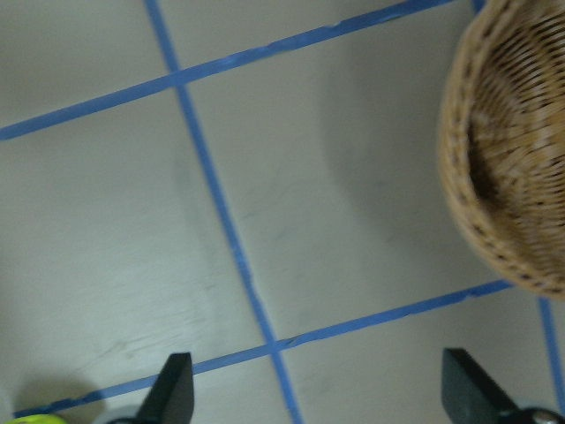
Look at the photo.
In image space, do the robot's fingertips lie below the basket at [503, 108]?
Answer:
yes
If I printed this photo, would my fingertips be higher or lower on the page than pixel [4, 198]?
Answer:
lower
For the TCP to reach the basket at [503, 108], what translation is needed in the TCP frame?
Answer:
right by 5.9 inches, up by 4.7 inches and forward by 6.3 inches
